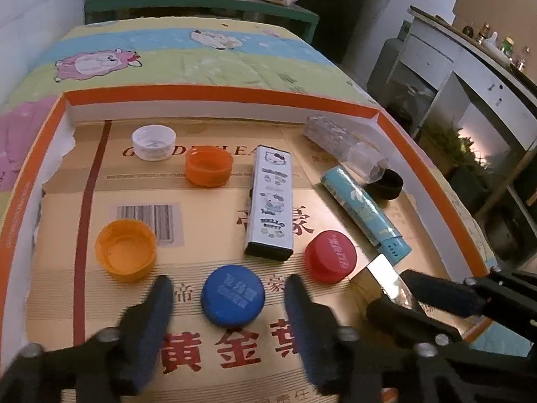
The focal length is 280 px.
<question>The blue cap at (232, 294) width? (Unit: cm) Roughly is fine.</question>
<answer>3 centimetres</answer>
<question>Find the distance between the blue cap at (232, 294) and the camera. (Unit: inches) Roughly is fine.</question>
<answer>5 inches</answer>
